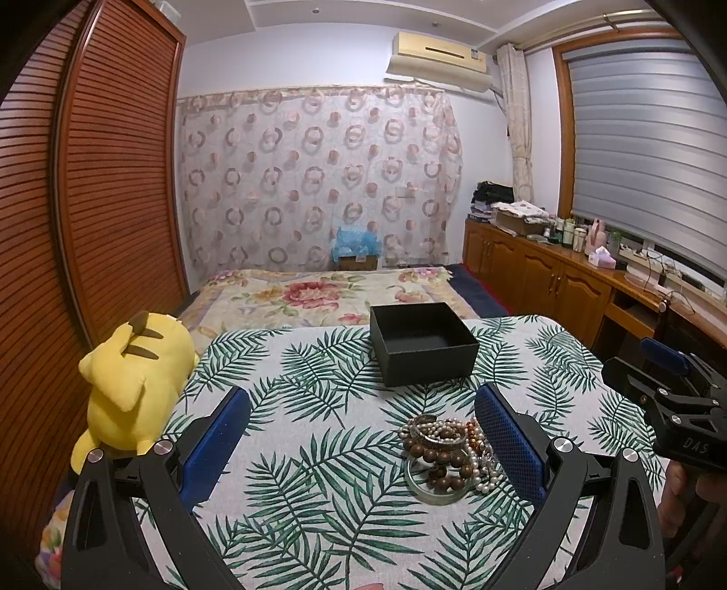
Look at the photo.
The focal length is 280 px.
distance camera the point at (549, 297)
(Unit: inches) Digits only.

54.8

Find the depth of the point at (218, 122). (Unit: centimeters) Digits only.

158.5

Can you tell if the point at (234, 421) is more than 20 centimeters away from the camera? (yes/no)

no

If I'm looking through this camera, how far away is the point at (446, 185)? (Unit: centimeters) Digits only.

209.6

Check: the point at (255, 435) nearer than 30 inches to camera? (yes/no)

yes

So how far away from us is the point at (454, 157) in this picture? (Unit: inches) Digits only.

79.0

